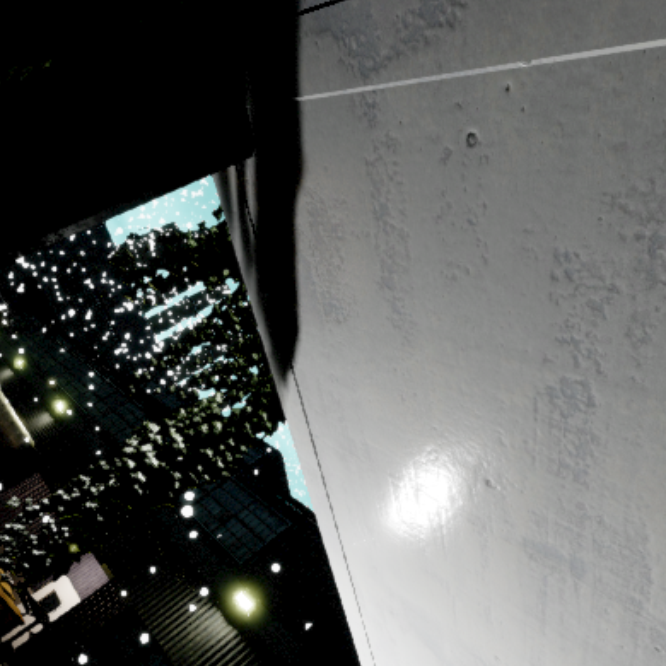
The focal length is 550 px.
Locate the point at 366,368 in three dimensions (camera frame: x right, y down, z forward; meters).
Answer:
(0.16, 0.20, 2.91)

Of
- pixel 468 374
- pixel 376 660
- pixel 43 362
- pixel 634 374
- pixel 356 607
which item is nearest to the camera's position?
pixel 634 374

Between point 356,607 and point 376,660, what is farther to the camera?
point 376,660

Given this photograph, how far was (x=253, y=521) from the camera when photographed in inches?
485

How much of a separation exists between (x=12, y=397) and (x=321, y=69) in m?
22.4

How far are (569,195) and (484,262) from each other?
38 cm

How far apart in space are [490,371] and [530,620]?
154 cm

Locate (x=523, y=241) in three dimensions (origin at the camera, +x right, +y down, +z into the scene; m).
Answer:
(0.60, -0.28, 1.94)

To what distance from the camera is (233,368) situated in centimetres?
356

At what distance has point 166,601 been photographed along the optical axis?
10481 millimetres

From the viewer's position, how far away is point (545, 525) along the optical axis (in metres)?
2.45

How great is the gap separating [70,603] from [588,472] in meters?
15.3

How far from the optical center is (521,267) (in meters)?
1.98

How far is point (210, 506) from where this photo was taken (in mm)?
13015

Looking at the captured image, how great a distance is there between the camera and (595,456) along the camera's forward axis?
2.10 meters

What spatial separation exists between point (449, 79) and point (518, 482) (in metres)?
1.62

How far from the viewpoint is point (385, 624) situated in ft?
14.5

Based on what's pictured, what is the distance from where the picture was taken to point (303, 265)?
9.55 feet

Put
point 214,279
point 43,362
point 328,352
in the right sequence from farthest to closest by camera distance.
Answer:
point 43,362
point 214,279
point 328,352

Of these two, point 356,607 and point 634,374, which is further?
point 356,607

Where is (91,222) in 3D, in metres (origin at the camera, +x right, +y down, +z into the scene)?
(-1.03, -0.46, 2.29)

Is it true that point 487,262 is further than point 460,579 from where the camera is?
No

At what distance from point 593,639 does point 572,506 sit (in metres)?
0.82
